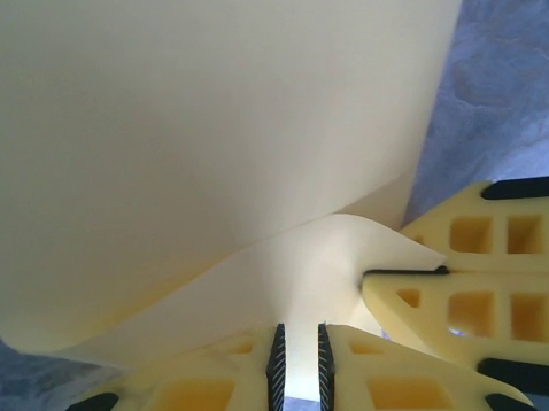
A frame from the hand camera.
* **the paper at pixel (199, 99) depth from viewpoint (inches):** 2.6
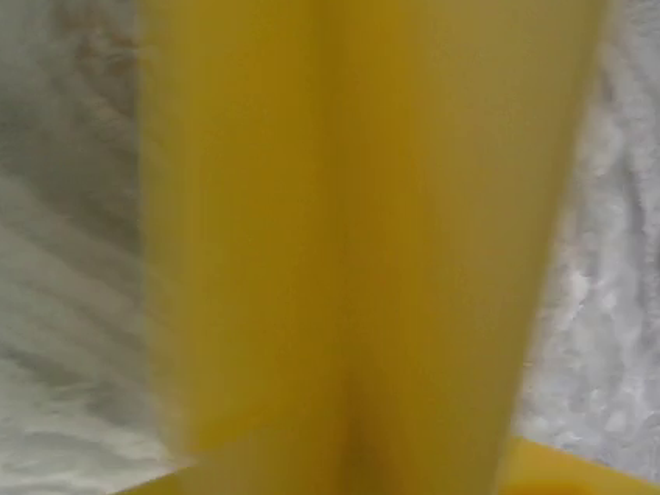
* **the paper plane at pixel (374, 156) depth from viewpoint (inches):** 3.8
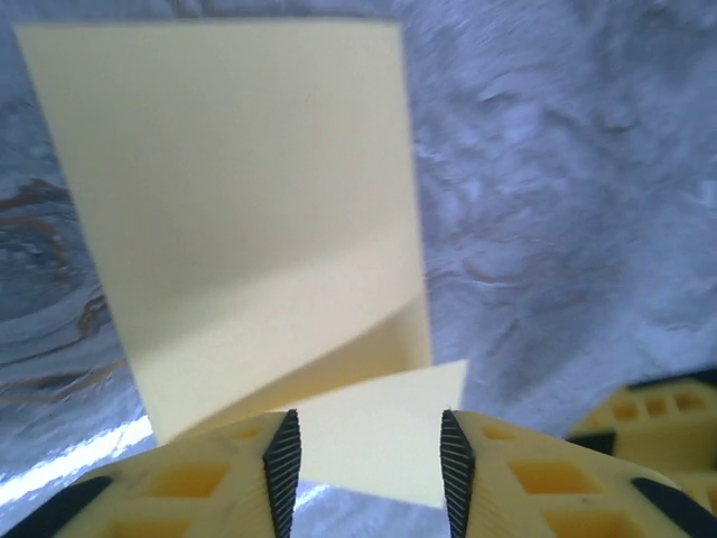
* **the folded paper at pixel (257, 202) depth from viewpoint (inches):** 4.6
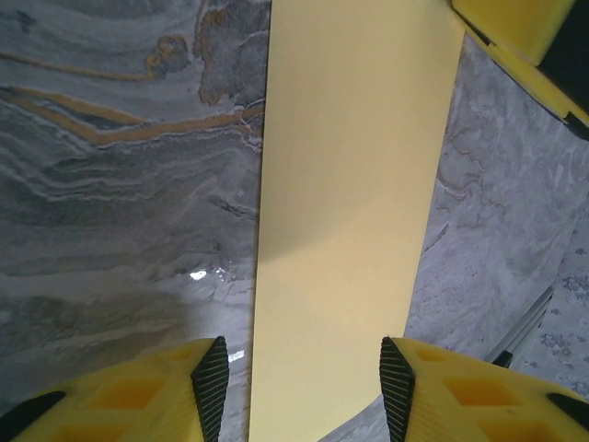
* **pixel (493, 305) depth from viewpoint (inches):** 13.1
